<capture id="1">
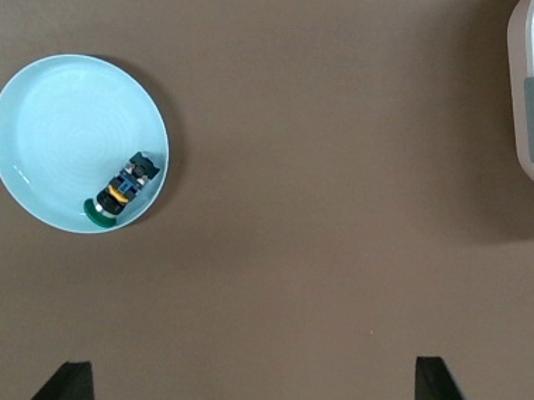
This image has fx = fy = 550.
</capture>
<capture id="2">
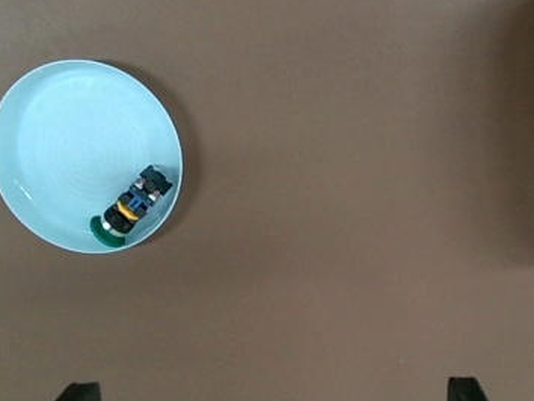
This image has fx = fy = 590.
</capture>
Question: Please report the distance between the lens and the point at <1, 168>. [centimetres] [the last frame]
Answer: 58.5 cm

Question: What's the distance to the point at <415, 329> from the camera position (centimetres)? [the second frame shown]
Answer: 58.3 cm

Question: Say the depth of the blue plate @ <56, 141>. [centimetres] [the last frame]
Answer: 57.9 cm

